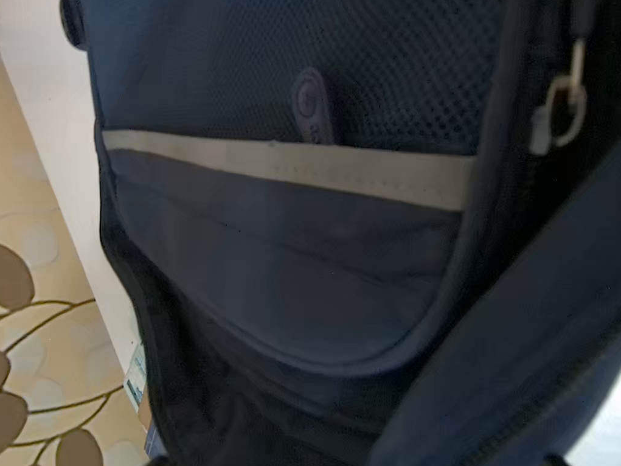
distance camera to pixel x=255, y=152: 130 mm
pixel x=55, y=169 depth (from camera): 603 mm
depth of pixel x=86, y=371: 683 mm
